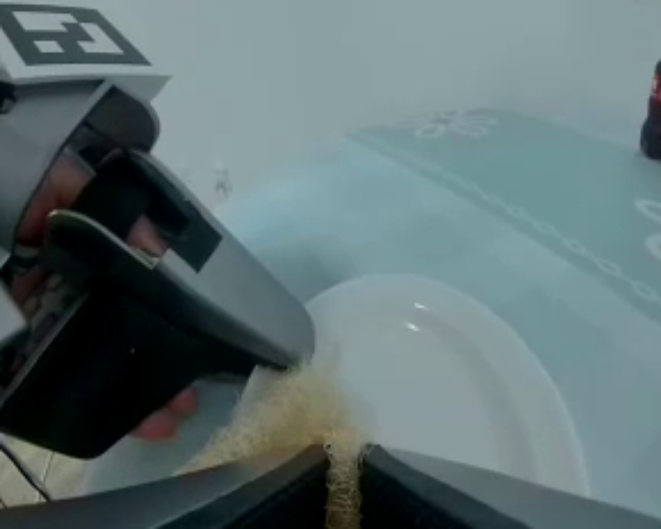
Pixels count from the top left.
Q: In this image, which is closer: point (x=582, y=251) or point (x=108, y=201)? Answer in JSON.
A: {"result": "point (x=108, y=201)"}
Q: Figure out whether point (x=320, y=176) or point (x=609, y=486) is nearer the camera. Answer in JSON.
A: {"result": "point (x=609, y=486)"}
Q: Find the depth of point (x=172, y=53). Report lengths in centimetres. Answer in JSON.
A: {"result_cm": 108.9}
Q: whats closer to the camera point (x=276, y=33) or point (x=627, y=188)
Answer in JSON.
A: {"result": "point (x=627, y=188)"}
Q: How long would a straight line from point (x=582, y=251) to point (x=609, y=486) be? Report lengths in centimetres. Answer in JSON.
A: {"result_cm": 15.7}
